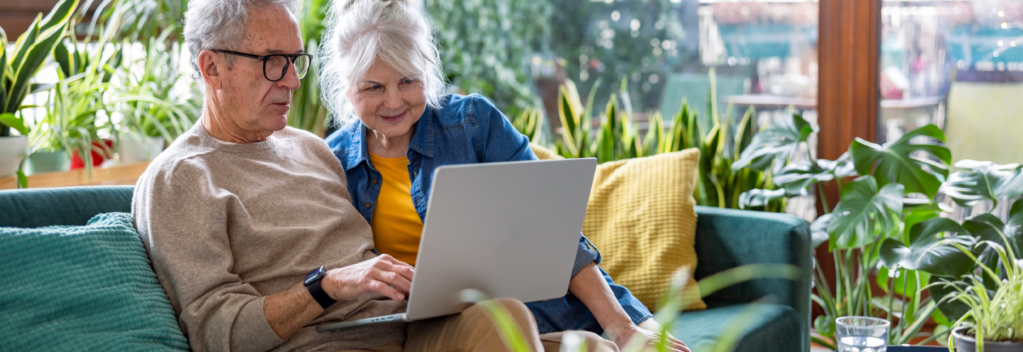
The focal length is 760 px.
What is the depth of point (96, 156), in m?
2.207
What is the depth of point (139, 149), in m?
2.283
